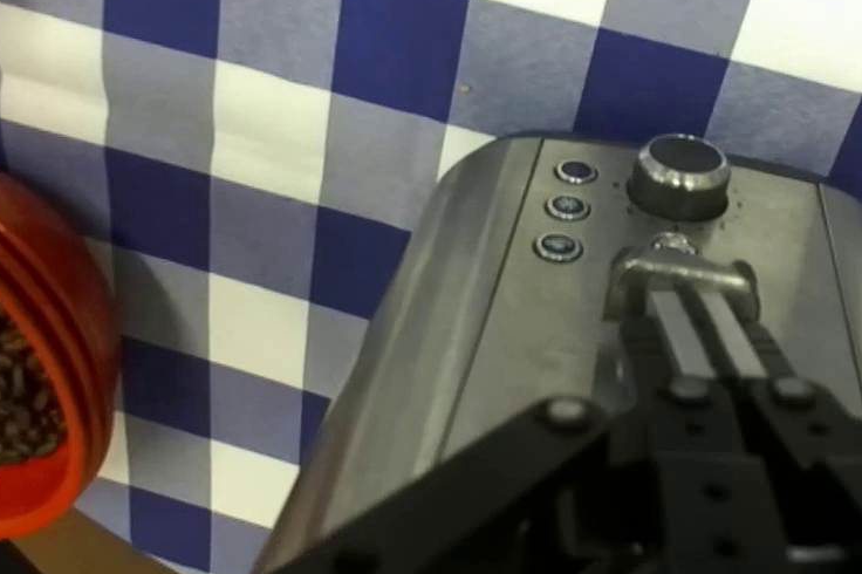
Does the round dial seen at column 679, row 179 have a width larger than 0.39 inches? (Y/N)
Y
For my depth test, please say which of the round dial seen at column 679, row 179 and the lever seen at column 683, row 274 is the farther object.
That would be the round dial.
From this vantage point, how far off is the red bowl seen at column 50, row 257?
Depth: 11 inches.
